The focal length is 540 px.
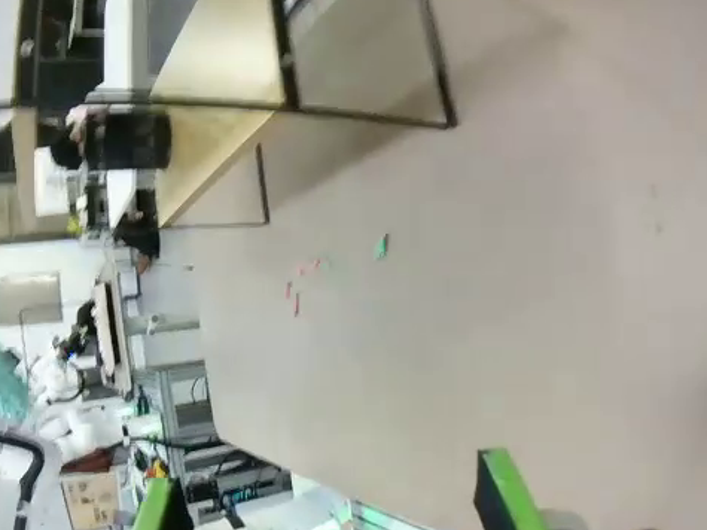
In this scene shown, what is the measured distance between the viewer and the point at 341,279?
0.62 meters

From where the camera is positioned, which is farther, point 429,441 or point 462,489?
point 429,441

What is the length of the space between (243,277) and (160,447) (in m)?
1.71

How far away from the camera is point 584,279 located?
35.4 cm

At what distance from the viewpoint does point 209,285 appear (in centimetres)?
103.9

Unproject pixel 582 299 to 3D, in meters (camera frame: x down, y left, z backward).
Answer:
(0.022, -0.162, -0.356)

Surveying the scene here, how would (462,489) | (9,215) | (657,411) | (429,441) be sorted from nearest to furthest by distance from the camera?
(657,411) < (462,489) < (429,441) < (9,215)

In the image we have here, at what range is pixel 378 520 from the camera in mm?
837

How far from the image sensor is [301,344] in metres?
0.72

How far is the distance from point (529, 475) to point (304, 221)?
42.0cm

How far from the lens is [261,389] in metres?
0.85

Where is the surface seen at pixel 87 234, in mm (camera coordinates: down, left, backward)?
(-335, 2586, -4790)

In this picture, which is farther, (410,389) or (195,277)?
(195,277)

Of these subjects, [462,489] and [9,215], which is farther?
[9,215]

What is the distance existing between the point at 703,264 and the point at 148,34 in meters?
2.39

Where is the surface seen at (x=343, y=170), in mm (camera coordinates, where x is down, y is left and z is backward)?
(-107, 11, -602)

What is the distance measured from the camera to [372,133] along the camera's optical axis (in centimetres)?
54.9

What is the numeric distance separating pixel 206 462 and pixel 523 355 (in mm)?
2437

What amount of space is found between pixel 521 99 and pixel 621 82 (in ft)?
0.29

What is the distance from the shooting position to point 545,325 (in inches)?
15.13

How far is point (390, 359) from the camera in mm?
550

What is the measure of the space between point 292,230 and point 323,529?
56.8 centimetres

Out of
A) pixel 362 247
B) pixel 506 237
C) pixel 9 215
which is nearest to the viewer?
pixel 506 237
